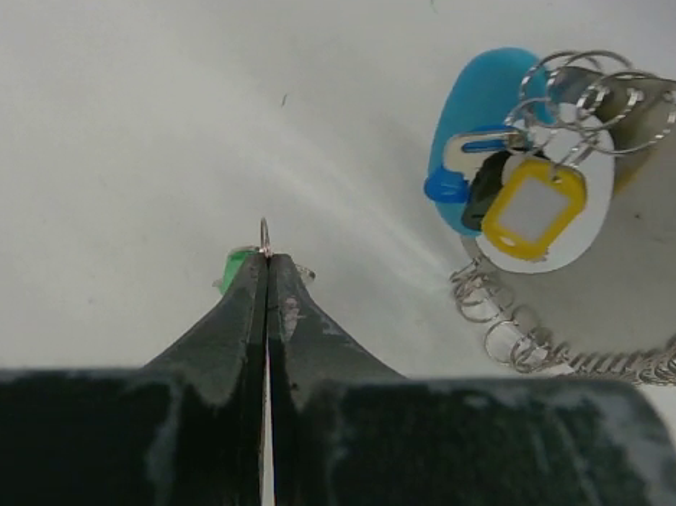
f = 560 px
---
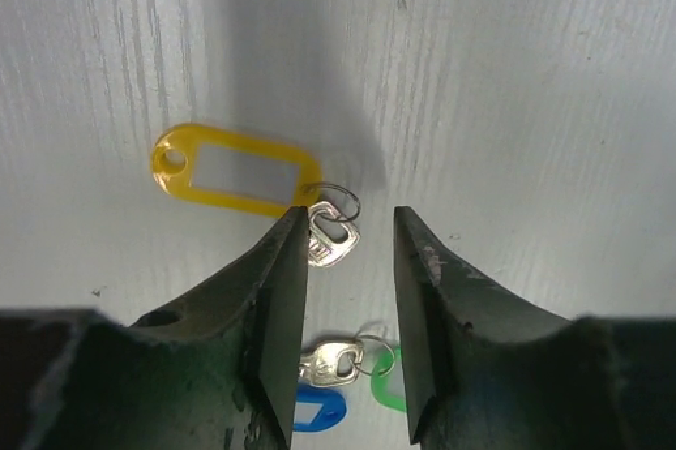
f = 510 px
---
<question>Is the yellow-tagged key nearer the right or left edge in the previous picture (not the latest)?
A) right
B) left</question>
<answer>A</answer>
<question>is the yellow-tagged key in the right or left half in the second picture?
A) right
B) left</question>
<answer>B</answer>
